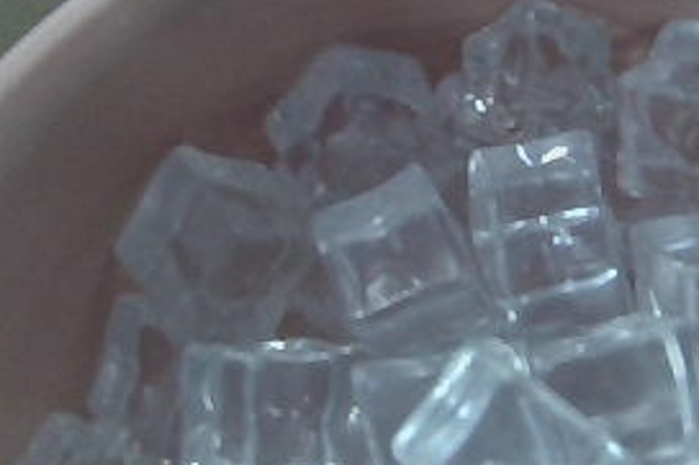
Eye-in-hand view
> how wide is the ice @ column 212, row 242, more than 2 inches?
No
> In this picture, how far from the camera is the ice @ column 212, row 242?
190 millimetres
